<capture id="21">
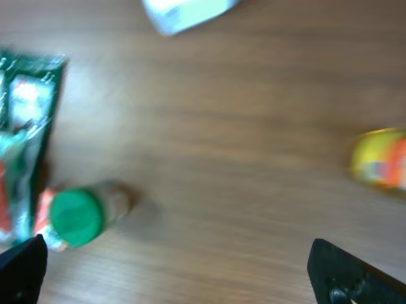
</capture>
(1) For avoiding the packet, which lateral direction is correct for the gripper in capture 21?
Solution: right
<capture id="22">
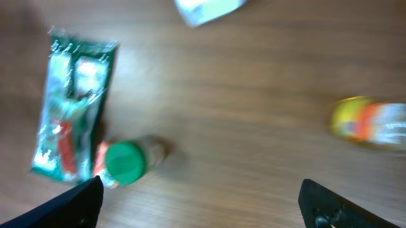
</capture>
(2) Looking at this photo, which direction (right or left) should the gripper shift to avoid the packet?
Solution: right
